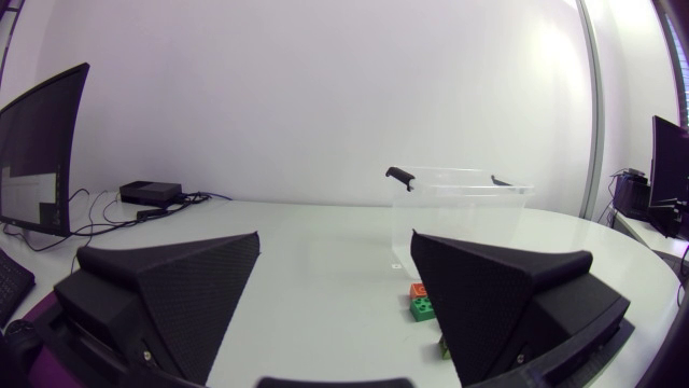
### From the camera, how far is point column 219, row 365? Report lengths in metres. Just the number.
0.190

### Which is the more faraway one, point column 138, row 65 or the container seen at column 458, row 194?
point column 138, row 65

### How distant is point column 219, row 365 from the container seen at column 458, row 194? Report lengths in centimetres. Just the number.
39.5

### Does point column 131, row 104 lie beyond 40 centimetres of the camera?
yep

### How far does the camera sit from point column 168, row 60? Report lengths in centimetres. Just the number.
68.5

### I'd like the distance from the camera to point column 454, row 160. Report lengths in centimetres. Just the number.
79.2

